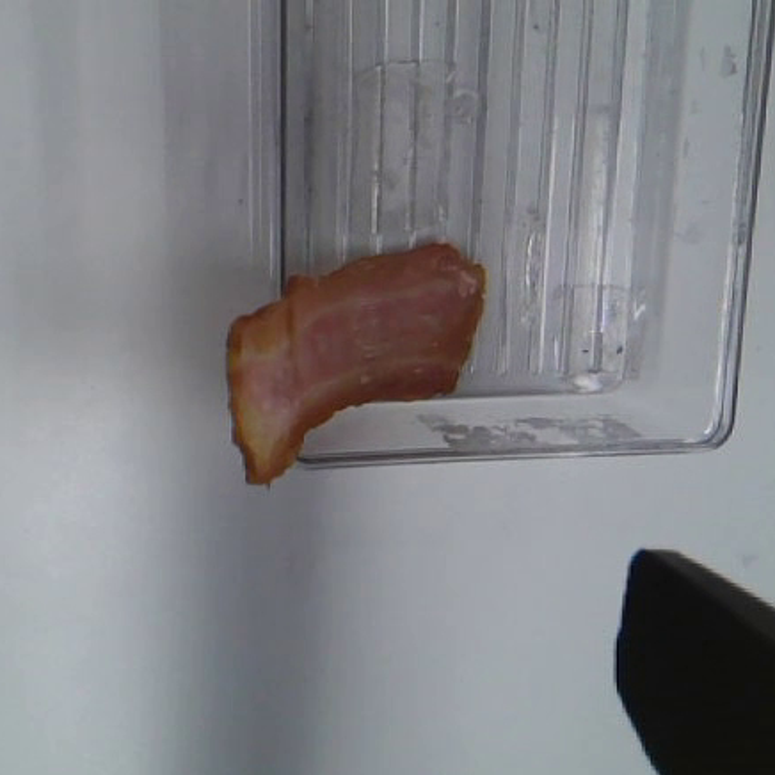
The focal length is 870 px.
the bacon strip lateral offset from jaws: 1.1 inches to the right
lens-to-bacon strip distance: 10.8 inches
